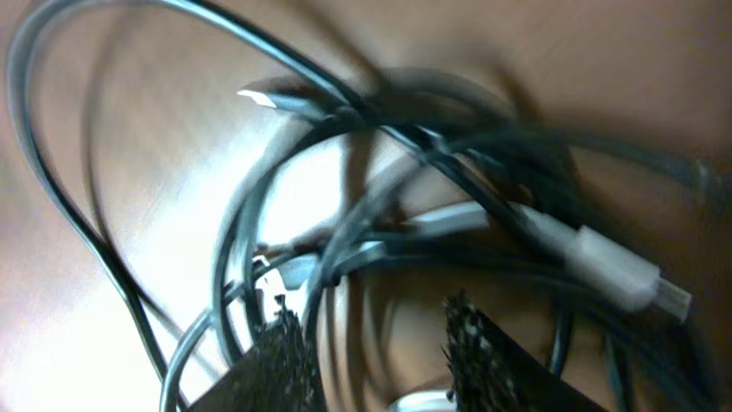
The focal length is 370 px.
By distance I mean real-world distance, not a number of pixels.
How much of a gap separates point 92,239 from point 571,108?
0.170 meters

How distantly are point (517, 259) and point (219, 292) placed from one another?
0.329 feet

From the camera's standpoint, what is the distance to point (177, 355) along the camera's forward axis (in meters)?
0.146

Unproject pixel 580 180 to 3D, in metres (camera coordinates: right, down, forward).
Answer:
(0.054, -0.006, 0.092)

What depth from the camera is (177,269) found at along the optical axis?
0.135m

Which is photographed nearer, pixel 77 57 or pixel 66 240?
pixel 77 57

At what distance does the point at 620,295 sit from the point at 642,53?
59 millimetres

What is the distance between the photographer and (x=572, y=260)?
0.097 meters

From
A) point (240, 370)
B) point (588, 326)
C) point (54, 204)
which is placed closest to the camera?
point (240, 370)

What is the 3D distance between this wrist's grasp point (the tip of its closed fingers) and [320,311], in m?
0.031

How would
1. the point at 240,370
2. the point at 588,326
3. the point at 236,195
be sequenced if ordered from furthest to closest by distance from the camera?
1. the point at 236,195
2. the point at 588,326
3. the point at 240,370

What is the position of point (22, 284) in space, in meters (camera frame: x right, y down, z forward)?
(-0.150, 0.035, 0.162)

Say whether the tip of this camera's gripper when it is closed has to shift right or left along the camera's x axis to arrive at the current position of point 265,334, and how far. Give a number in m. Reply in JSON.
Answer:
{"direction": "left", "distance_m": 0.021}

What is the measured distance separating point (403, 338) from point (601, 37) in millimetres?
96

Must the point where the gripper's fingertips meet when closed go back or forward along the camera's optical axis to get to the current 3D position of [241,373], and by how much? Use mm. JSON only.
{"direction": "back", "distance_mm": 27}

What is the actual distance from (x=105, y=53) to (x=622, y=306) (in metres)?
0.173

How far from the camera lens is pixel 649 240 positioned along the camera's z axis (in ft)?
0.299

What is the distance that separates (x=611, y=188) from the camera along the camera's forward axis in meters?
0.091

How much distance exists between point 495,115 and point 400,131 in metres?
0.025

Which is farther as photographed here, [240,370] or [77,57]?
[77,57]

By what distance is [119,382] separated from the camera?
0.525ft

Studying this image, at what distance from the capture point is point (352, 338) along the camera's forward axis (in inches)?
4.80

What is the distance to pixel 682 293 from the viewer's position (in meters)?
0.092

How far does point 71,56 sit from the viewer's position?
0.126 meters

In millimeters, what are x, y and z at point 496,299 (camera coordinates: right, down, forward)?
(38, 27, 106)

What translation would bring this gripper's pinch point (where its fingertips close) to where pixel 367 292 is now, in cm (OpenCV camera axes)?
(0.2, -0.7, 2.2)

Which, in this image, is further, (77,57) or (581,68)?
(77,57)
